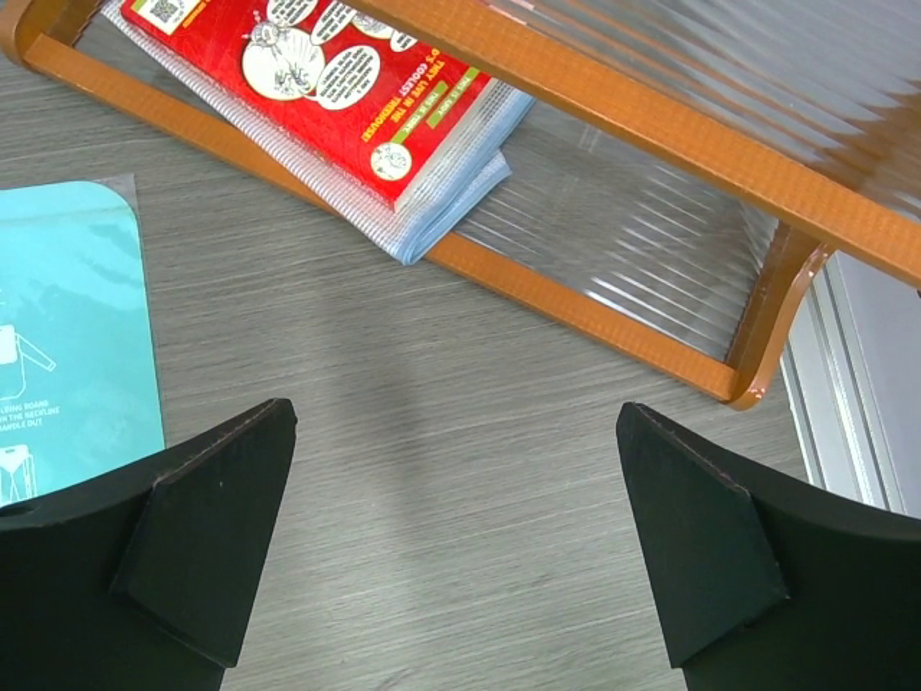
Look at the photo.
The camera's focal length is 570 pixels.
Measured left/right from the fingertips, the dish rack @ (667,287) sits 5.4 in right.
